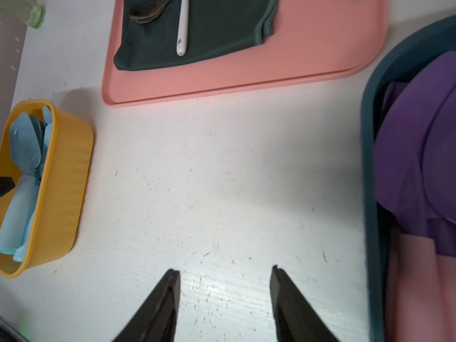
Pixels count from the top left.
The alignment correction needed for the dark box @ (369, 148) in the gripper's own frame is 8.7 cm to the right and 4.7 cm up.
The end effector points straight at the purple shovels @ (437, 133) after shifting 14.5 cm to the right and 5.0 cm up.
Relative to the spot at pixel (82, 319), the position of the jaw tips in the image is higher.
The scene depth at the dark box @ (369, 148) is 11.5 cm.
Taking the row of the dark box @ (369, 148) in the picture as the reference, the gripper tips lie below it.
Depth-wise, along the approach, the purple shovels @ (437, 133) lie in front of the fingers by 6.5 cm.
